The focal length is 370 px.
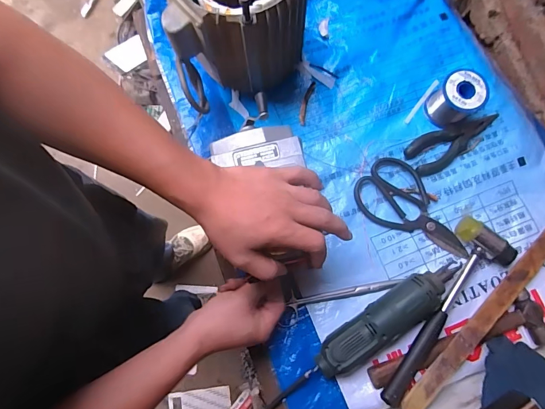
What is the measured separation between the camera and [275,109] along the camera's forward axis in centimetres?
56.3

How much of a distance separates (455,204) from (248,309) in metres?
0.335

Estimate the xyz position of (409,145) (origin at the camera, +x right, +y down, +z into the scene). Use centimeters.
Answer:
(20.0, -8.6, 53.9)

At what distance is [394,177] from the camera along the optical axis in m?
0.541

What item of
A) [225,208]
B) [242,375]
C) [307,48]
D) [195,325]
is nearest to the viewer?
[225,208]

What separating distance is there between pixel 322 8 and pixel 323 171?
0.888 ft

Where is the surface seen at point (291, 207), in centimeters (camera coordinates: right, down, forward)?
(1.9, 0.3, 36.2)

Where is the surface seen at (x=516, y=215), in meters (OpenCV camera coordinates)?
(0.349, 0.015, 0.529)

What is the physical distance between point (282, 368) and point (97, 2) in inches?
66.15

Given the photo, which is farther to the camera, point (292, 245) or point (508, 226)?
point (508, 226)

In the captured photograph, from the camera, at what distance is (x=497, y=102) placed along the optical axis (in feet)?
1.867

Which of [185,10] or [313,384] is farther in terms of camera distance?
[313,384]

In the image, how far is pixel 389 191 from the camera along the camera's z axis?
1.758 feet

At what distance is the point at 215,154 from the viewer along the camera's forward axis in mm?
421

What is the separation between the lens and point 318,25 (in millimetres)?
587

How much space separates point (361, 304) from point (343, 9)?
45.1cm

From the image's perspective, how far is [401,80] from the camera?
22.09 inches

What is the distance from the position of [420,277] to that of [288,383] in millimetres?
218

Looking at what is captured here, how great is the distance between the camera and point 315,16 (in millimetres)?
593

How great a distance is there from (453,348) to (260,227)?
0.310m

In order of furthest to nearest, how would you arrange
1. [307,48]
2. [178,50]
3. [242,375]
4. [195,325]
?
[242,375], [307,48], [178,50], [195,325]

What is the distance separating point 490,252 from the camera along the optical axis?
497 millimetres

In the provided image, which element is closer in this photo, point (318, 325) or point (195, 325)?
point (195, 325)
